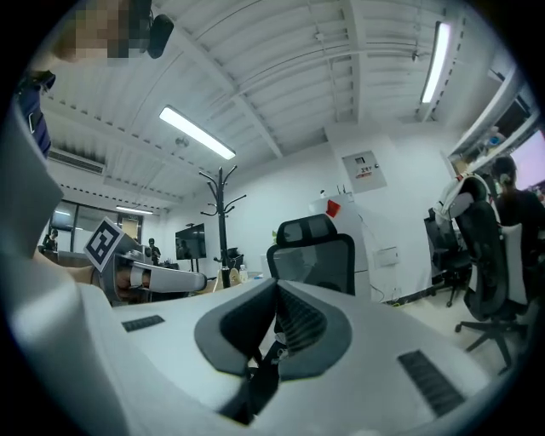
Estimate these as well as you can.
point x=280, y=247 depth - 0.78 m
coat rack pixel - x=220, y=221
